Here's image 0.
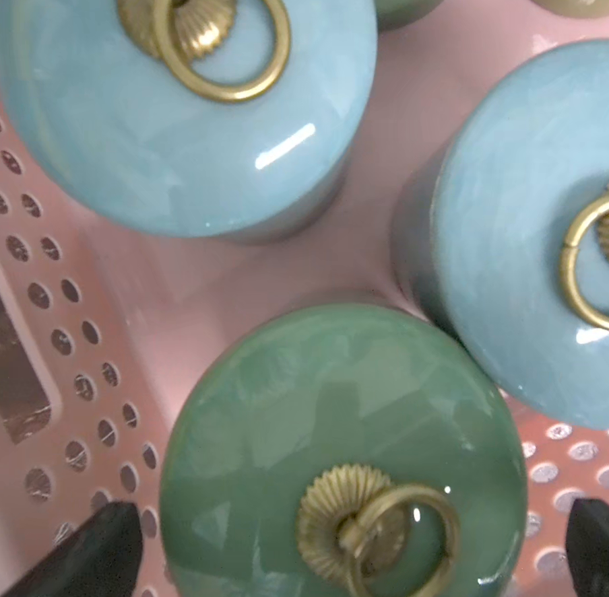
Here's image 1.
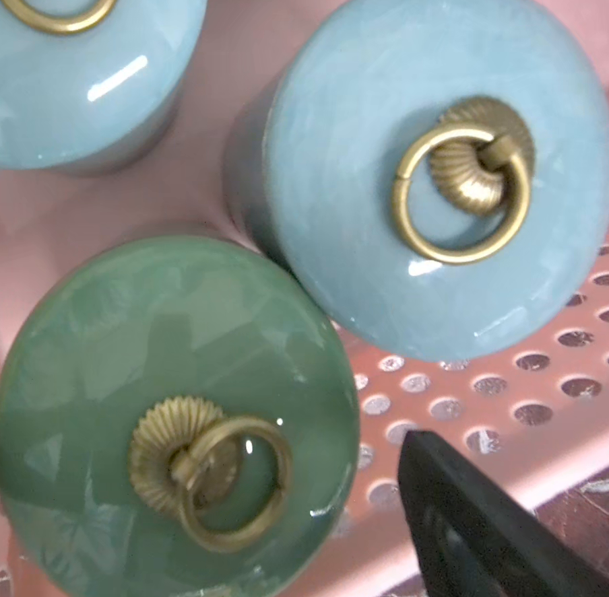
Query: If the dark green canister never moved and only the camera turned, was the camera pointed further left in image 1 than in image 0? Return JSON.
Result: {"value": "no"}
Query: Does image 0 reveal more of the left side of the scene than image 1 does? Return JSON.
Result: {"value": "yes"}
